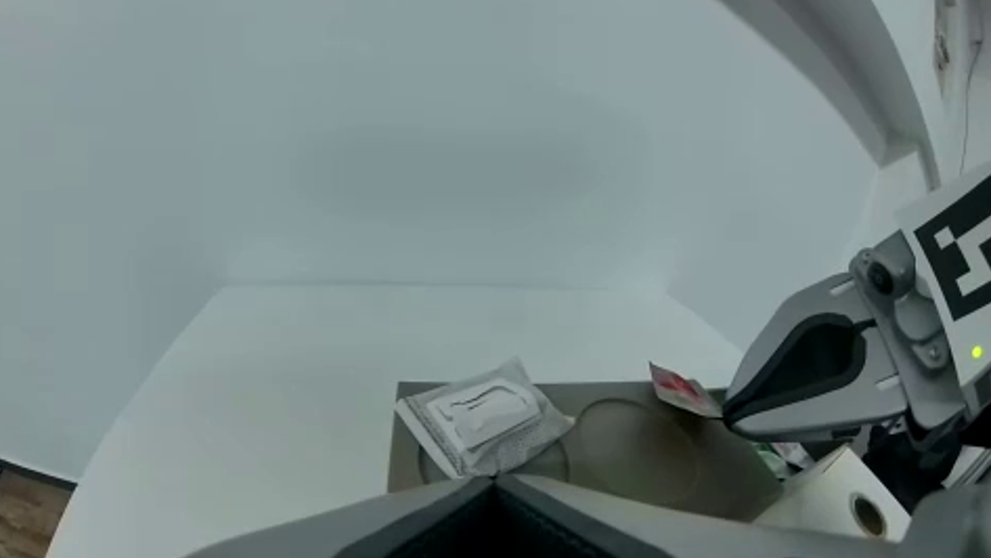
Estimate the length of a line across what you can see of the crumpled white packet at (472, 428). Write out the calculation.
Real size: about 7.2 cm
Opposite edges: (423, 446), (550, 402)
Size in the image = sqrt((550 - 423)^2 + (446 - 402)^2) = 134 px
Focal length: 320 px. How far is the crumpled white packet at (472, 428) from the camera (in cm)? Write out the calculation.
Depth = focal length * real size / size in the image = 320 * 7.2 / 134 = 17.2 cm
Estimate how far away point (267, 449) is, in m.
0.203
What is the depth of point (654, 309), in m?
0.530
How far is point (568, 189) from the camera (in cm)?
45.0
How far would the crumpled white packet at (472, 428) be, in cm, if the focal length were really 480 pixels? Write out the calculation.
Depth = focal length * real size / size in the image = 480 * 7.2 / 134 = 25.8 cm
